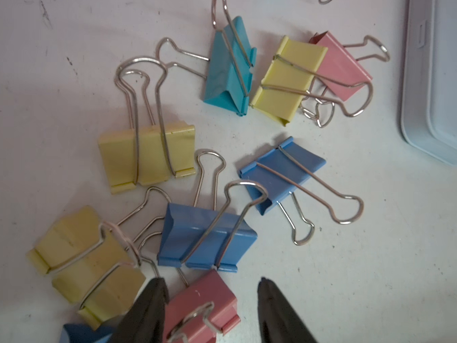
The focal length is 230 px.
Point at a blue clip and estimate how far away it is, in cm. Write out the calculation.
Location: (207, 238)
Opposite edges: (168, 203), (244, 222)
Size in the image = √((244 − 168)² + (222 − 203)²) = 78 px
Actual size ≈ 4.6 cm
Distance from the camera = focal length × actual size ÷ size in the image = 230 × 4.6 ÷ 78 = 13.6 cm
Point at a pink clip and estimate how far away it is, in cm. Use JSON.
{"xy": [200, 312], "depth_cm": 12.4}
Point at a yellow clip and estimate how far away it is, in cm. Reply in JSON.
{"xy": [277, 103], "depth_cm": 15.8}
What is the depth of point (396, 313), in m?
0.19
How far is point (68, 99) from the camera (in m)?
0.13
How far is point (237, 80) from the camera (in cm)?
14.8
